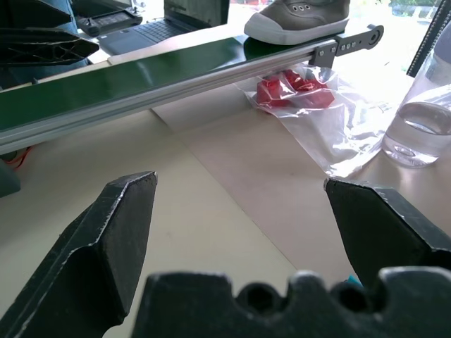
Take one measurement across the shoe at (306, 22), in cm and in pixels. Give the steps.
Physical size ≈ 15.1 cm
Edge pixels: (246, 22), (347, 22)
Apparent size = 347 - 246 = 101 px
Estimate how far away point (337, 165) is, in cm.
32.6
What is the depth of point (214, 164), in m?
0.324
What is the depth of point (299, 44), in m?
0.398
